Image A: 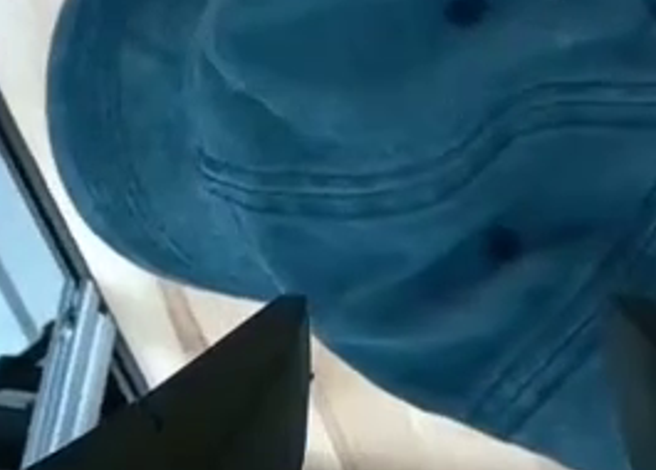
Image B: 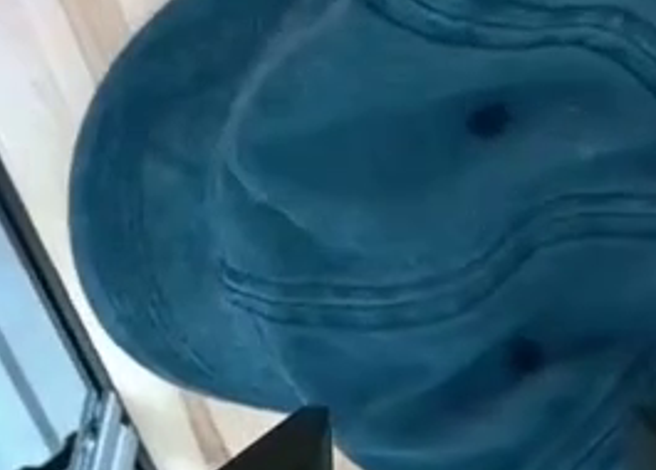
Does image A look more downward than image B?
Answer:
yes
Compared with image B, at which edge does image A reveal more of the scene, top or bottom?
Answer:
bottom
